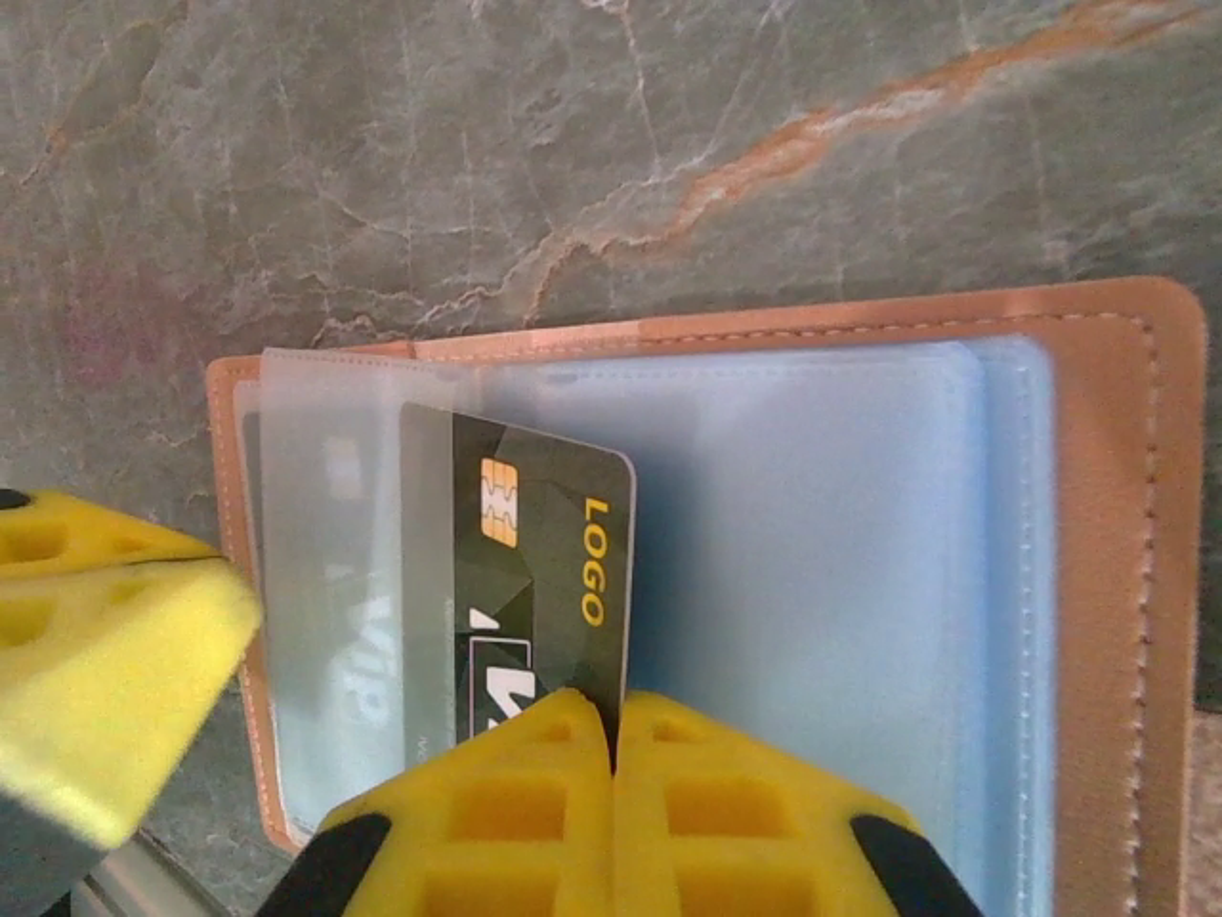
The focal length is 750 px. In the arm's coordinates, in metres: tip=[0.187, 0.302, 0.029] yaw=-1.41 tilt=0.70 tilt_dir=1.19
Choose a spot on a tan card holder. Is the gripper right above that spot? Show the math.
Tan card holder: at (1121, 342)
Where the gripper would land: (661, 706)
Gap right in the image ≈ 0.049 m
Gap up in the image ≈ 0.048 m
Image right, in the arm's axes = (cos(yaw), sin(yaw)) = (cos(-1.41), sin(-1.41)) = (0.160, -0.987)
Image up, in the arm's axes = (-sin(yaw), cos(yaw)) = (0.987, 0.160)
Move = gap right · image right + gap up · image up = 0.049 · (0.160, -0.987) + 0.048 · (0.987, 0.160) = (0.055, -0.041) m
New position = tip + move = (0.187, 0.302) + (0.055, -0.041) = (0.242, 0.261) m
Distance to move = √(0.055² + (-0.041)²) = 0.069 m
Lined up (within 0.02 m)? 0.069 ≥ 0.02, so no
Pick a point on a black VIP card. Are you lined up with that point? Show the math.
Black VIP card: at (541, 535)
Where the gripper would land: (661, 706)
Gap right in the image ≈ -0.010 m
Gap up in the image ≈ 0.024 m
Image right, in the arm's axes = (cos(yaw), sin(yaw)) = (cos(-1.41), sin(-1.41)) = (0.160, -0.987)
Image up, in the arm's axes = (-sin(yaw), cos(yaw)) = (0.987, 0.160)
Move = gap right · image right + gap up · image up = -0.010 · (0.160, -0.987) + 0.024 · (0.987, 0.160) = (0.022, 0.014) m
New position = tip + move = (0.187, 0.302) + (0.022, 0.014) = (0.209, 0.316) m
Distance to move = √(0.022² + 0.014²) = 0.026 m
Lined up (within 0.02 m)? 0.026 ≥ 0.02, so no
